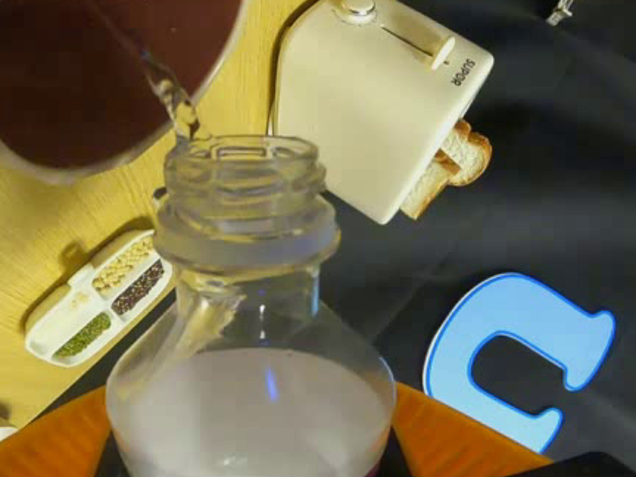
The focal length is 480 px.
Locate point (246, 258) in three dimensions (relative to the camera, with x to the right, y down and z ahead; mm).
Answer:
(-12, 4, 84)

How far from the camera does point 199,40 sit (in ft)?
0.386

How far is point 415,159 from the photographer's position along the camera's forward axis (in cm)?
36.6

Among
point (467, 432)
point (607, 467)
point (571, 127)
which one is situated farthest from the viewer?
point (571, 127)

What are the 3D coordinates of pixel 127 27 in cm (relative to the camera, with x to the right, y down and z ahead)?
(-5.5, -7.0, 12.1)

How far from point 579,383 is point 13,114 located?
2.706ft

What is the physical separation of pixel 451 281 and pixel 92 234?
0.523m

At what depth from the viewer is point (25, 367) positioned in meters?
0.351

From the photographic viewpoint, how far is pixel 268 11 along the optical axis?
0.334m

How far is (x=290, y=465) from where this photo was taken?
0.284ft

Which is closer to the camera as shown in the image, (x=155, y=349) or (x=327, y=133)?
(x=155, y=349)

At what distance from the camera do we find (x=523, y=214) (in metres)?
0.745

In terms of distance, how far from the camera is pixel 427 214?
0.724 meters

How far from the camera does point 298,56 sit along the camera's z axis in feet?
1.160

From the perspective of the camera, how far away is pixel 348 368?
0.101 metres

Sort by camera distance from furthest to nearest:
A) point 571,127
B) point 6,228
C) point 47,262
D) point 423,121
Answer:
point 571,127
point 423,121
point 47,262
point 6,228

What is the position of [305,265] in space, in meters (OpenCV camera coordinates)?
(-0.002, 0.006, 0.088)

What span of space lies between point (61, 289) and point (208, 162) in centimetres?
28.1

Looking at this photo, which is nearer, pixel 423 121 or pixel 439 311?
pixel 423 121

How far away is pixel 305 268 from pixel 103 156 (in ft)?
0.192

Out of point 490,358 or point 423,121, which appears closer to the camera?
point 423,121

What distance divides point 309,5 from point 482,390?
24.29 inches

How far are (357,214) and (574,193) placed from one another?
1.335 ft
